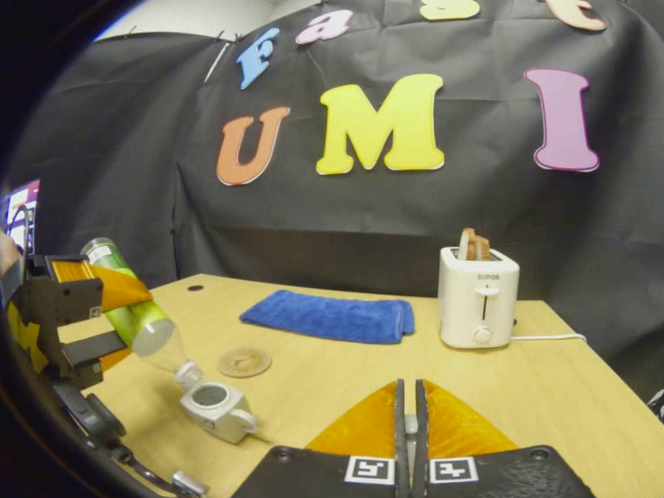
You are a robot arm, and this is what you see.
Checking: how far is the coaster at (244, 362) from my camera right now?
44.1 centimetres
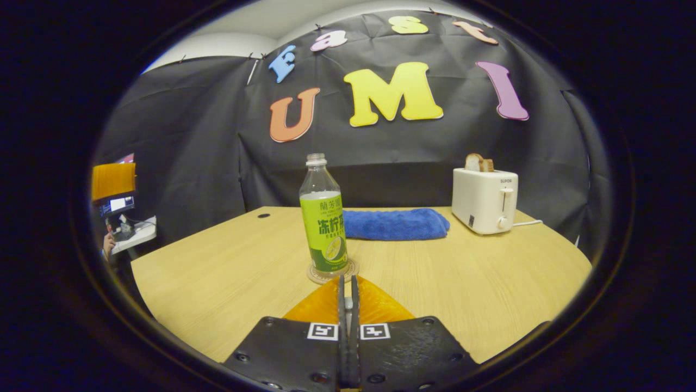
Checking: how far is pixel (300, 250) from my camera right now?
40.6 centimetres
